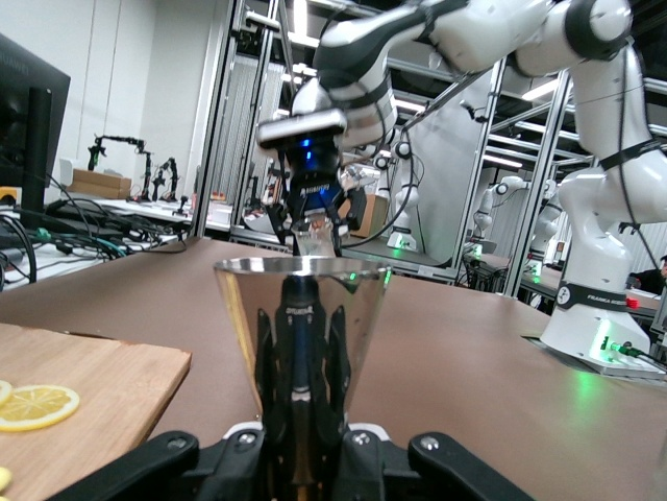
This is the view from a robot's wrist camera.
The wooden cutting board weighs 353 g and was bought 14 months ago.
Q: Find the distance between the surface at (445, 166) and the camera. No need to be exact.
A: 261 cm.
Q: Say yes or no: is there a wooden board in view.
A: Yes, there is.
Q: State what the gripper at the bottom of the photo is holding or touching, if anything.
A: The gripper is holding a shiny metal cup that looks like a jigger.
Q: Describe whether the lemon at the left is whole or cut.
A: The lemon is cut into slices.
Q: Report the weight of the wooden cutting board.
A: The wooden cutting board weighs 353 g.
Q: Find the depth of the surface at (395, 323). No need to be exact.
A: 82 cm.
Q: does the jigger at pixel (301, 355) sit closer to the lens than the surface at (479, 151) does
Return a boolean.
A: True
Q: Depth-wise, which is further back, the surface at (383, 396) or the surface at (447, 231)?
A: The surface at (447, 231).
